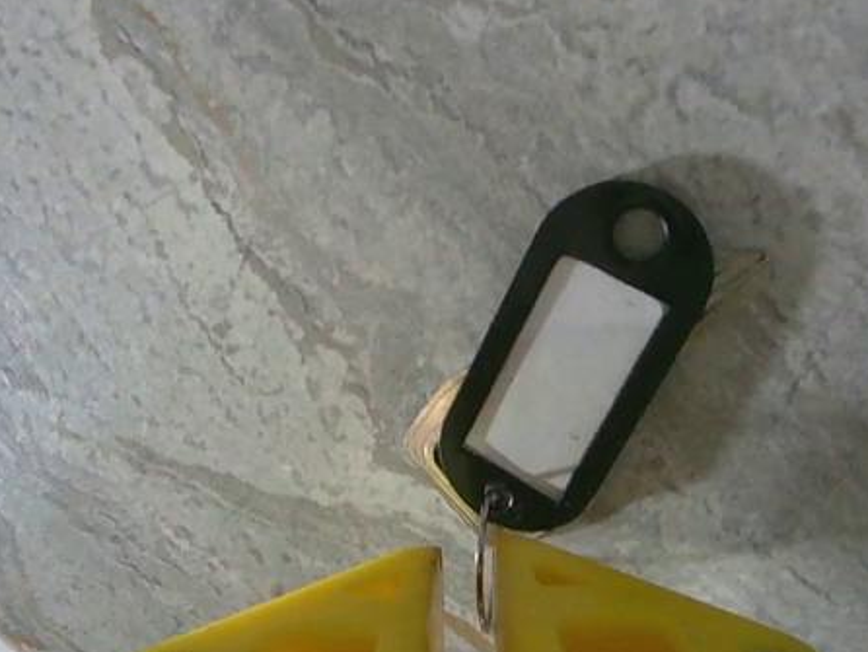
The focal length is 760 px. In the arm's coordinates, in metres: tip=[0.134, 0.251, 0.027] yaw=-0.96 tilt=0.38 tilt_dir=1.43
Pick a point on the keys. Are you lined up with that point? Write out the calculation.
Keys: at (573, 366)
Where the gripper would land: (489, 539)
Gap right in the picture ≈ 0.011 m
Gap up in the picture ≈ 0.024 m
Picture right, in the arm's axes = (cos(yaw), sin(yaw)) = (cos(-0.96), sin(-0.96)) = (0.574, -0.819)
Picture up, in the arm's axes = (-sin(yaw), cos(yaw)) = (0.819, 0.574)
Move = gap right * picture right + gap up * picture up = 0.011 * (0.574, -0.819) + 0.024 * (0.819, 0.574) = (0.026, 0.005) m
New position = tip + move = (0.134, 0.251) + (0.026, 0.005) = (0.160, 0.256) m
Distance to move = sqrt(0.026^2 + 0.005^2) = 0.026 m
Lined up (within 0.02 m)? 0.026 >= 0.02, so no
